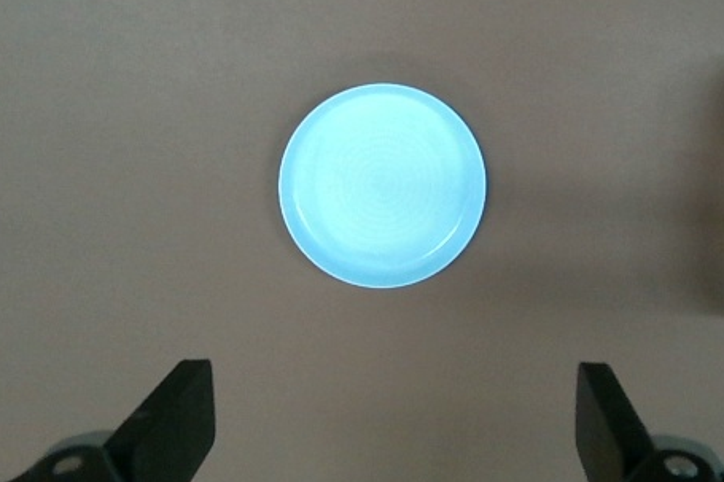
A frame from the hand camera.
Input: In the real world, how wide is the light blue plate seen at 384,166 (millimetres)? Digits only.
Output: 186
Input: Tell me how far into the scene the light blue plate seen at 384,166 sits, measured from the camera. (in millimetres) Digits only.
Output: 567
